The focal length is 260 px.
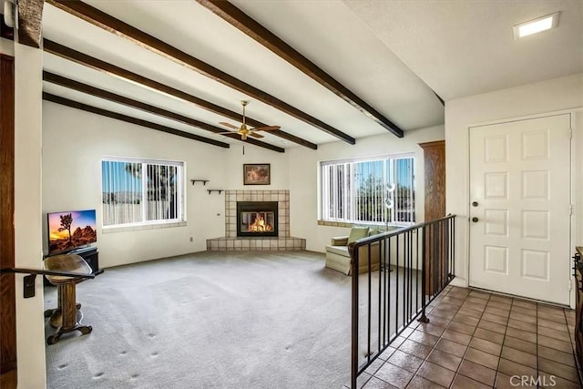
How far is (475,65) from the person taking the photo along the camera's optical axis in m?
2.42

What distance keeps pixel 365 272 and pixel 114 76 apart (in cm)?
462

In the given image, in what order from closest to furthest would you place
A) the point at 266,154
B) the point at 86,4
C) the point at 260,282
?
the point at 86,4
the point at 260,282
the point at 266,154

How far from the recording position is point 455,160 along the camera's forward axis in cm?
326

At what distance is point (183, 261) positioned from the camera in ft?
17.7

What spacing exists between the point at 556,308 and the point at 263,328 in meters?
2.92

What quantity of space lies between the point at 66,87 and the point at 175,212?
10.2 feet

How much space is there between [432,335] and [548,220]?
1.82 m

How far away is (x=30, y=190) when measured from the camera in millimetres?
1523

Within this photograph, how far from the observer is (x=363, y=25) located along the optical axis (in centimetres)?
217

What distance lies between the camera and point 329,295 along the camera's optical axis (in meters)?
3.42

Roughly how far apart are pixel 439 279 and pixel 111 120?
6024 millimetres

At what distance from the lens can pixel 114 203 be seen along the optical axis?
512 cm

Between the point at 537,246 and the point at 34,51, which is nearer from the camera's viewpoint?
the point at 34,51

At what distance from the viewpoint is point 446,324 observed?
2.36m

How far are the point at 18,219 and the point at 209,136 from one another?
5.01m

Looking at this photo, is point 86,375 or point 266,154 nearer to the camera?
point 86,375

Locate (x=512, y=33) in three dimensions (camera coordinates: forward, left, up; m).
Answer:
(1.94, -1.63, 1.19)

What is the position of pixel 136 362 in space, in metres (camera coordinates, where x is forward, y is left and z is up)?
(2.09, 1.23, -1.33)

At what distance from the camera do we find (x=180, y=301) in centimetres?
327

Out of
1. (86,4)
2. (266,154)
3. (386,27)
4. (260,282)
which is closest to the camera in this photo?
(386,27)

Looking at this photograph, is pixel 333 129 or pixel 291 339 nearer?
pixel 291 339

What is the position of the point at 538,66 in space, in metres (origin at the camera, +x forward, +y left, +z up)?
(2.44, -2.30, 1.18)
